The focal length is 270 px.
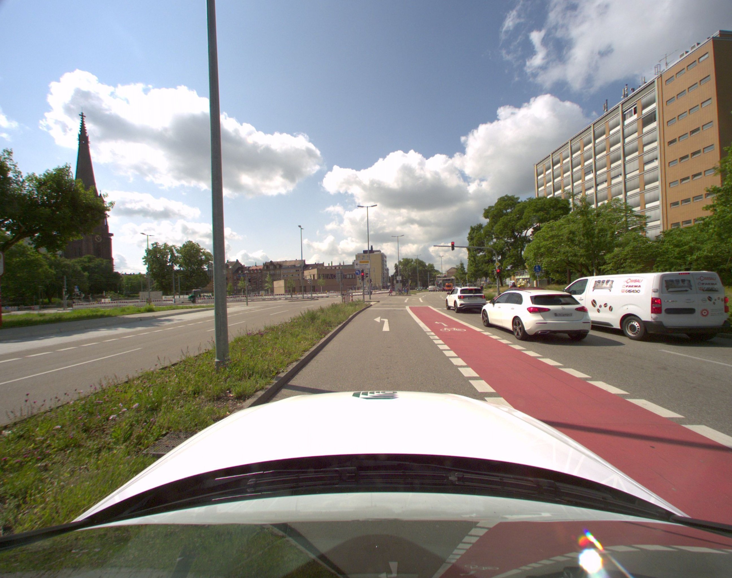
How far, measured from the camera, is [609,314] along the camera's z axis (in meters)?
8.42

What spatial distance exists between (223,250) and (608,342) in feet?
31.0

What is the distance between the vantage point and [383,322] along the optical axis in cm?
1214

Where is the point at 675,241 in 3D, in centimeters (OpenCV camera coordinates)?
(2177, -324, 1961)

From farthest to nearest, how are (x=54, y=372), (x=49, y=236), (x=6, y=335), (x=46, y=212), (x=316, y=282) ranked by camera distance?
(x=316, y=282) → (x=49, y=236) → (x=46, y=212) → (x=6, y=335) → (x=54, y=372)

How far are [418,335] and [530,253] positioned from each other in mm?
23148

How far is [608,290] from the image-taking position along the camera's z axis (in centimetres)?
849

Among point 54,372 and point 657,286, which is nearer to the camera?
point 54,372

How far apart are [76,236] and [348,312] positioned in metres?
20.1

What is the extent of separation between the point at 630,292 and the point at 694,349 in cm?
192

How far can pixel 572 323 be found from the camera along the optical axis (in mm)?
7181

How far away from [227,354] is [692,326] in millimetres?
10785

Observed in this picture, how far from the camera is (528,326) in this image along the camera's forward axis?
7.51m

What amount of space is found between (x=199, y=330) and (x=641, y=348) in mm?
14517

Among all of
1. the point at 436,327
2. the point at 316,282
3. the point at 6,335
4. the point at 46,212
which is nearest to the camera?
the point at 436,327

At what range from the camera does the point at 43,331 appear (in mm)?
12212

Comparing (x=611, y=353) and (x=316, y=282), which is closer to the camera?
(x=611, y=353)

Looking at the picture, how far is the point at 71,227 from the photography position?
57.6ft

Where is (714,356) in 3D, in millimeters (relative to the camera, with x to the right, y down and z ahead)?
(7104, 1416, 5672)

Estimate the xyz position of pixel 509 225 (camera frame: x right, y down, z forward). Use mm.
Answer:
(26767, -11794, 53006)

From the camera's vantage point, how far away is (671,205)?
4857 cm

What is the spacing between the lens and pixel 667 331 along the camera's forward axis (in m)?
6.92

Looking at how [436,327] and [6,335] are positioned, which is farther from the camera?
[6,335]
